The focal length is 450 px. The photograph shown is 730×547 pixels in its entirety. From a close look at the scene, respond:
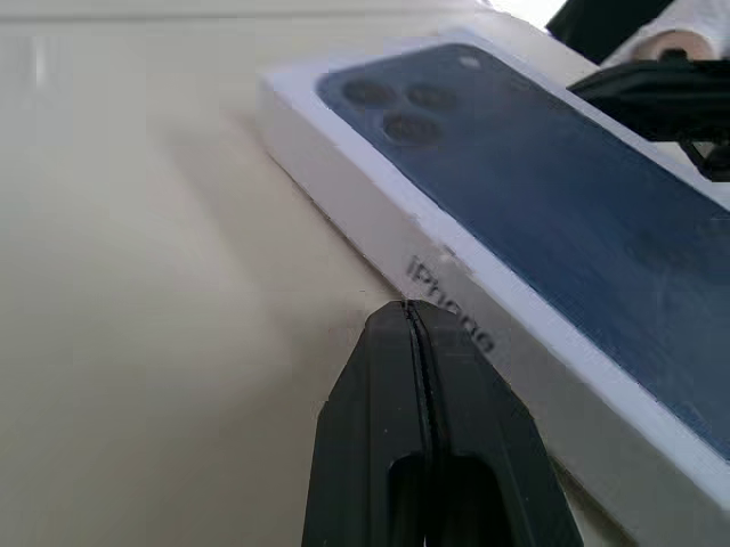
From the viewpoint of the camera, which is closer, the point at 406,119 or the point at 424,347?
the point at 424,347

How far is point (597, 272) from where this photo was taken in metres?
0.100

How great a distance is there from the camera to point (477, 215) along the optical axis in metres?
0.103

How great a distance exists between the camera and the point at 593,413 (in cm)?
8.3

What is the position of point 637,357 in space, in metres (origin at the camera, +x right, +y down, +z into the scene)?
(0.053, 0.016, 0.087)

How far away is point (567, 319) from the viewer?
89mm

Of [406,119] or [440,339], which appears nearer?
[440,339]

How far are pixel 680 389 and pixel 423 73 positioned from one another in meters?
0.111

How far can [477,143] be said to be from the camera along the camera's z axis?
12.3 cm

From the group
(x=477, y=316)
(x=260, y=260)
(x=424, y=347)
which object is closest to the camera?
(x=424, y=347)

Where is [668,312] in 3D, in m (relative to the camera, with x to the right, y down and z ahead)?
(0.067, 0.008, 0.098)

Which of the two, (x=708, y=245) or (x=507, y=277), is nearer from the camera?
(x=507, y=277)

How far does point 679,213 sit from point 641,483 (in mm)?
82

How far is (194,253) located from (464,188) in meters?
0.070

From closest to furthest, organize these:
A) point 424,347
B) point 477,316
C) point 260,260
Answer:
point 424,347
point 477,316
point 260,260

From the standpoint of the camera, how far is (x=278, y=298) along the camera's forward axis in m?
0.113

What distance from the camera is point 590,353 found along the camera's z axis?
0.279 feet

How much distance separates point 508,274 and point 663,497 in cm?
4.9

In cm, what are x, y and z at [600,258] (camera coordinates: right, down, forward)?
(5.5, -0.4, 10.4)

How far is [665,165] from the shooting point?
14.2cm

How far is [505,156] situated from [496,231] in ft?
0.108

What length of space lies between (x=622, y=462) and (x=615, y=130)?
11.5 cm

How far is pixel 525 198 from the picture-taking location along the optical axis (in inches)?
4.37
